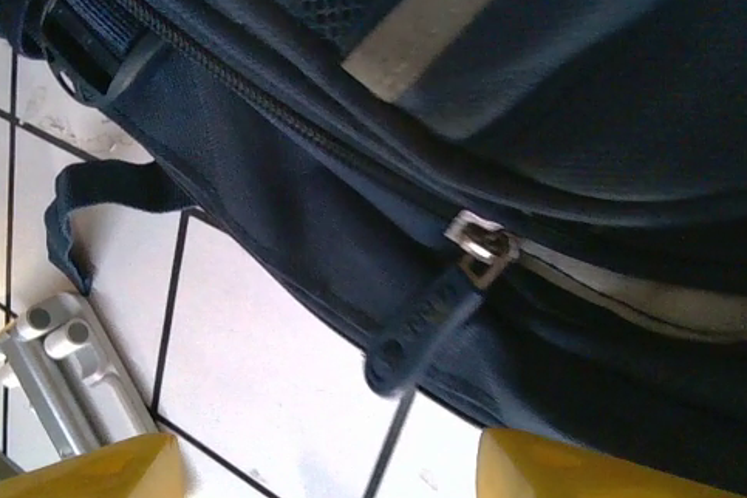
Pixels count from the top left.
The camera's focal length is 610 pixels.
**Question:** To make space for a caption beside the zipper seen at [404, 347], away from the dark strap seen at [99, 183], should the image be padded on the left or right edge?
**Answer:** right

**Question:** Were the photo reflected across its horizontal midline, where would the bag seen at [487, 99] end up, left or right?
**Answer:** right

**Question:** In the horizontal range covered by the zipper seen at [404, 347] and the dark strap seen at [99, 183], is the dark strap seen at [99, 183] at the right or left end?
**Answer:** left

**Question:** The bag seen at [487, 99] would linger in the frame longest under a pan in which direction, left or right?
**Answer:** right

